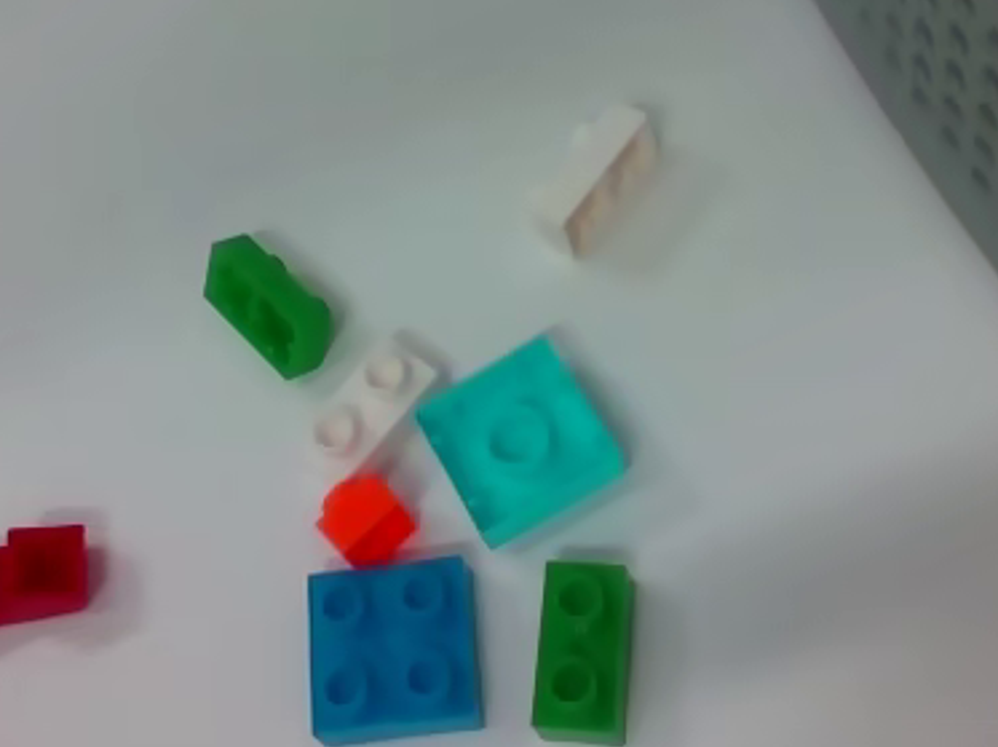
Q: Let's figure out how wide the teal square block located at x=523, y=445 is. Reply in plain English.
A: 3.1 centimetres wide.
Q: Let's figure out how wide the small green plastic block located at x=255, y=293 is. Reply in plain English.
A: 1.6 centimetres wide.
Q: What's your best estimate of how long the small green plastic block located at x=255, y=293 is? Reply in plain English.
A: That's around 3.5 centimetres.
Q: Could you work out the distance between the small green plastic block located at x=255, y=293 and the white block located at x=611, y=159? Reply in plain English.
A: It's about 8.1 centimetres.
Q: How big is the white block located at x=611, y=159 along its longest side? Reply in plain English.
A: 3.3 centimetres end to end.
